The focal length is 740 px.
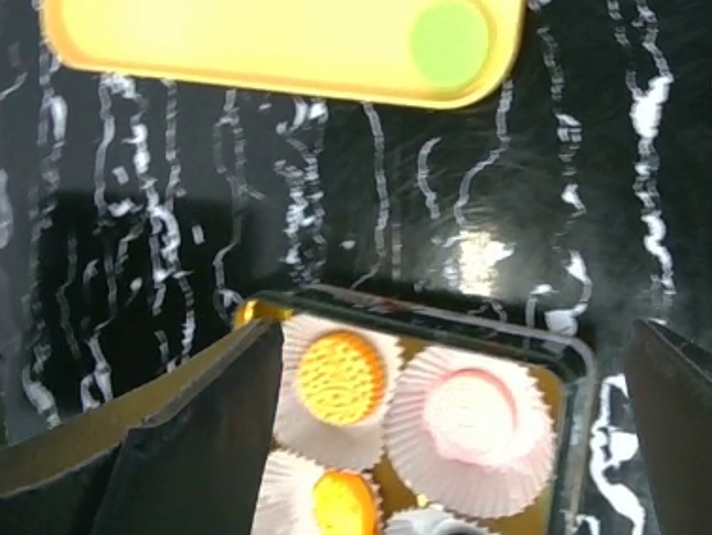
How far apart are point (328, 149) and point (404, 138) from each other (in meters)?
0.045

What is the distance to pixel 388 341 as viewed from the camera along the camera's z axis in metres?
0.381

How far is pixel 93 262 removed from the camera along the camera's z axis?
1.627ft

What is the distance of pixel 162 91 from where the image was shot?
17.85 inches

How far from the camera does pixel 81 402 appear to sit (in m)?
0.514

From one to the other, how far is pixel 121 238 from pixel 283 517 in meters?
0.198

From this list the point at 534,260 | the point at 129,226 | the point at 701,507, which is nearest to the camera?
the point at 701,507

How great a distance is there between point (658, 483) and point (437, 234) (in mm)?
256

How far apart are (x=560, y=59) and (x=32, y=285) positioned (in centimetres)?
38.0

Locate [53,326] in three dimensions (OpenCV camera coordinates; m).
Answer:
(-0.198, 0.039, 0.520)

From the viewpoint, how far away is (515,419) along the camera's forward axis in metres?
0.349

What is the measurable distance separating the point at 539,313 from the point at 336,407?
0.388 ft

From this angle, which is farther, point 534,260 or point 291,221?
point 291,221

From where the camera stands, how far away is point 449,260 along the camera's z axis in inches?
14.63

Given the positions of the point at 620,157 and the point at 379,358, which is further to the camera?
the point at 379,358

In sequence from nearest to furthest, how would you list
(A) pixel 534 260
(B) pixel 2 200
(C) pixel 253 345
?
(C) pixel 253 345, (A) pixel 534 260, (B) pixel 2 200

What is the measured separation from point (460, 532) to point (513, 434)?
5.5cm

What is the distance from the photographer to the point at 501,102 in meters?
0.349

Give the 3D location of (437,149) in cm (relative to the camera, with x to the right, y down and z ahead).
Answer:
(4.2, -5.9, 36.8)

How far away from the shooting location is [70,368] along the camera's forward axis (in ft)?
1.692

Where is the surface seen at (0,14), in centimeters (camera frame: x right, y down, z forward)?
(-23.3, -16.8, 51.5)

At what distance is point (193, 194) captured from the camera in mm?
450
